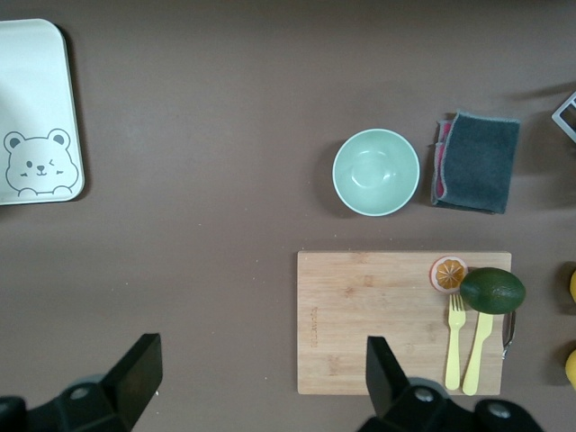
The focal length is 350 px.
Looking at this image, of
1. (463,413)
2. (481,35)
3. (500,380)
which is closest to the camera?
(463,413)

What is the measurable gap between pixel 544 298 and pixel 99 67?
0.786m

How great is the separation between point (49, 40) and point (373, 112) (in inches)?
19.73

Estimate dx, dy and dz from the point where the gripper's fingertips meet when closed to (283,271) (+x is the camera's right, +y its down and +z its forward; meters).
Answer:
(0.001, 0.026, 0.395)

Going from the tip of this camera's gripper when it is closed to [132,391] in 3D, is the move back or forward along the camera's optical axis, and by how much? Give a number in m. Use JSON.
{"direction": "back", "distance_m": 0.042}

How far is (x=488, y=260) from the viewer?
0.535 metres

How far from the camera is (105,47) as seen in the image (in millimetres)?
524

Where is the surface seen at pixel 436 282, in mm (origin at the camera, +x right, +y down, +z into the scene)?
(226, 100, 536)

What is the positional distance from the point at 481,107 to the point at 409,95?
0.110 meters

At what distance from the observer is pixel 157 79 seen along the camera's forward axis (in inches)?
20.79

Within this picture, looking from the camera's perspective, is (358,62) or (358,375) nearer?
(358,62)

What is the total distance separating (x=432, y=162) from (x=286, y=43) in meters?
0.283

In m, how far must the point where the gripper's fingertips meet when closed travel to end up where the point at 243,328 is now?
0.431

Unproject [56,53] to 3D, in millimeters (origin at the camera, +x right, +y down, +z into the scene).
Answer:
(-354, -248, 522)

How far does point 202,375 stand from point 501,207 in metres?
0.547

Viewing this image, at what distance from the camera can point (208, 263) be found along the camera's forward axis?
1.840 ft

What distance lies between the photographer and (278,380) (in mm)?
582

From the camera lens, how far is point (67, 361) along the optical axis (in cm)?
58.8

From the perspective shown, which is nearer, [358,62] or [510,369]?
[358,62]

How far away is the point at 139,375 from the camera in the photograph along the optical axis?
12.8cm

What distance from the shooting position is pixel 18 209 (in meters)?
0.559

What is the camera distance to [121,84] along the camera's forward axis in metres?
0.530

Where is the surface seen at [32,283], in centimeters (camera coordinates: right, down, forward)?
(-42.8, 11.0, 57.3)

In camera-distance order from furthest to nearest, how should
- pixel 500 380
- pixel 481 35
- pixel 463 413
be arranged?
pixel 500 380 → pixel 481 35 → pixel 463 413

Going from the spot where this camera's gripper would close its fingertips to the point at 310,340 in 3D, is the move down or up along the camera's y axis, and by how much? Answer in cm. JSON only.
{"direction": "down", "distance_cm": 13.8}

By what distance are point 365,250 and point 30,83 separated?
0.579m

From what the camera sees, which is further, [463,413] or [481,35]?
[481,35]
